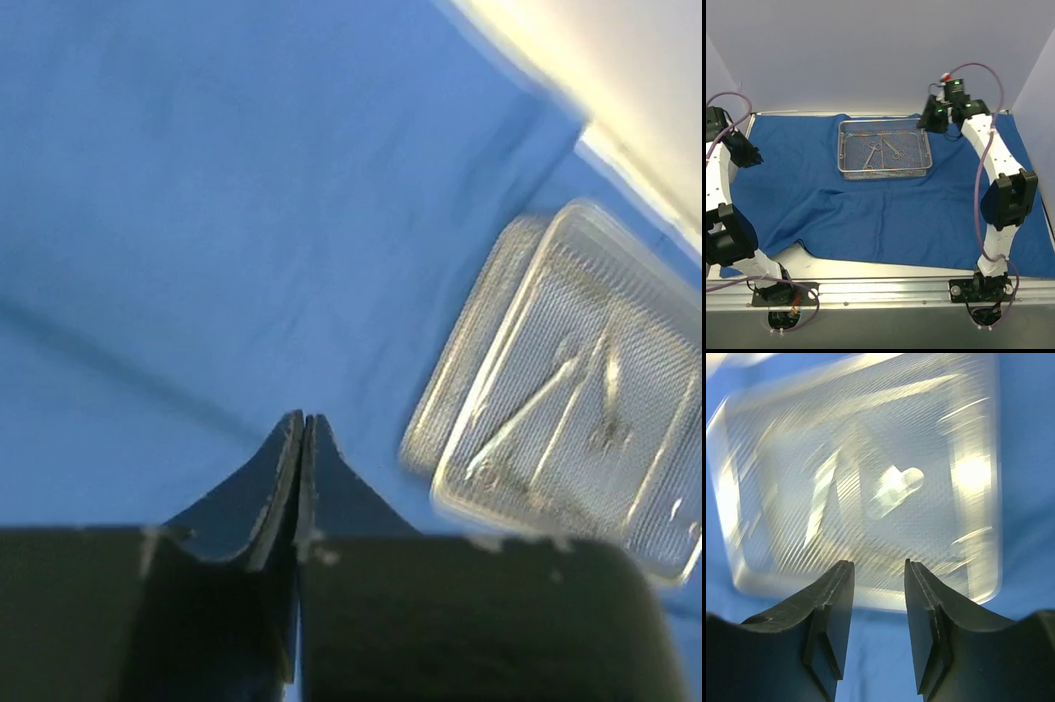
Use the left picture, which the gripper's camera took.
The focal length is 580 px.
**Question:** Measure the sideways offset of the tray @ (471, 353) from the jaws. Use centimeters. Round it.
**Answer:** My estimate is 11 cm right.

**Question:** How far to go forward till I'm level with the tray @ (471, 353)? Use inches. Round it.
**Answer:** 8 in or so.

